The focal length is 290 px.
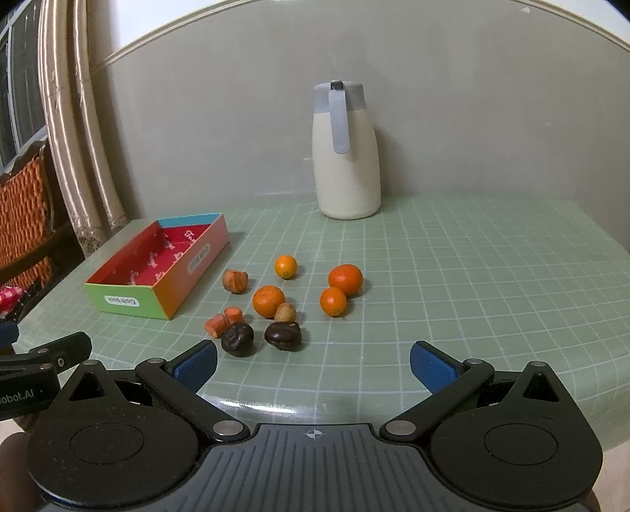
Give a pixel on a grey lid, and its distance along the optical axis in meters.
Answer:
(355, 98), 0.447 meters

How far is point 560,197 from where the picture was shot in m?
0.556

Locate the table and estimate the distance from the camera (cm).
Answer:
(472, 275), 36.5 cm

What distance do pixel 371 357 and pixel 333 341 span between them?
0.046 metres

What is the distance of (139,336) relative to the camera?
0.338 meters

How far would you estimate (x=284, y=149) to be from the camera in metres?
0.651

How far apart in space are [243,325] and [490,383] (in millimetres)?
262

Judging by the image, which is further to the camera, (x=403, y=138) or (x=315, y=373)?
(x=403, y=138)

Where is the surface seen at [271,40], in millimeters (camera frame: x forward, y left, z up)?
(510, 95, 522)

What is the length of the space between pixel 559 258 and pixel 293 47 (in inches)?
26.52

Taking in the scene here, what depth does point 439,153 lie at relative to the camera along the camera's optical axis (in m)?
0.586

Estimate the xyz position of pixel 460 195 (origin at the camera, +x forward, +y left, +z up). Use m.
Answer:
(0.616, -0.345, 0.178)

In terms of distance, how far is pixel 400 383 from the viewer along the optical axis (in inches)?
9.64

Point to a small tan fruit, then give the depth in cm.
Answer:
[285,312], 32.2 cm

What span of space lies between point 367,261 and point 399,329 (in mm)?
149

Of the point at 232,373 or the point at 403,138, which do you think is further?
the point at 403,138

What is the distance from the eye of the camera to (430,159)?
0.599 meters

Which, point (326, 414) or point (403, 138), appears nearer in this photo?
point (326, 414)

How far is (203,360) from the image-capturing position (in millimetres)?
111

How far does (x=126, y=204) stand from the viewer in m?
0.794
